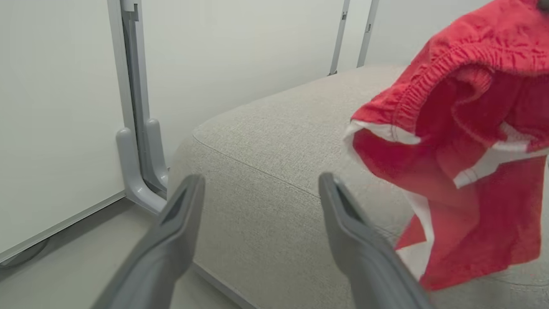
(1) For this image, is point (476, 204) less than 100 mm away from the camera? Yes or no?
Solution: no
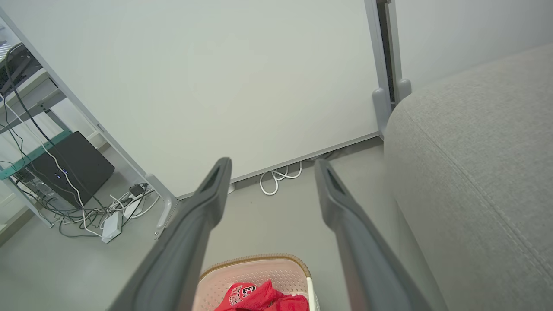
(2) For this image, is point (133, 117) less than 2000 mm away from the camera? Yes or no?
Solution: yes
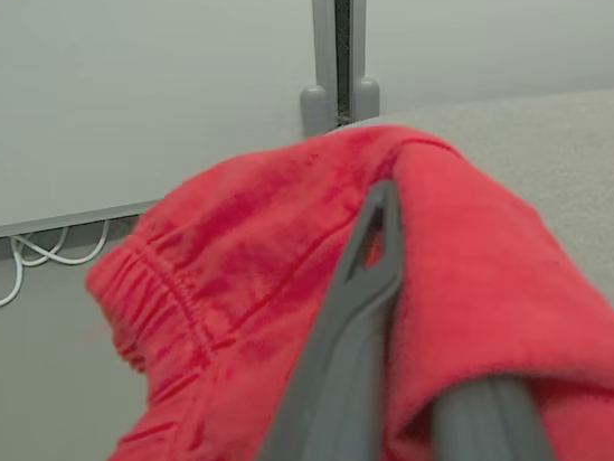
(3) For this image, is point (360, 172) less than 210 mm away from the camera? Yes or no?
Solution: yes
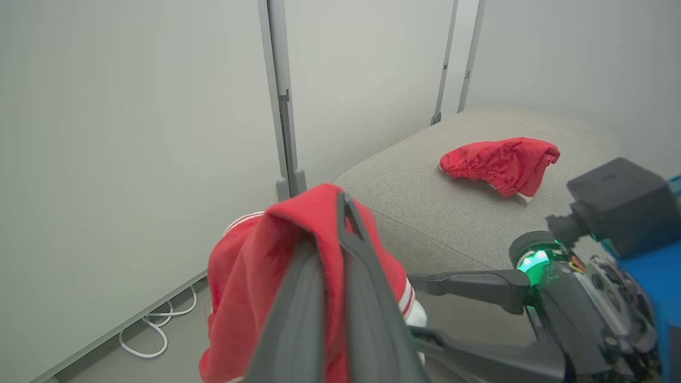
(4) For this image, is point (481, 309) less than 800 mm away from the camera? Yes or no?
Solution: yes
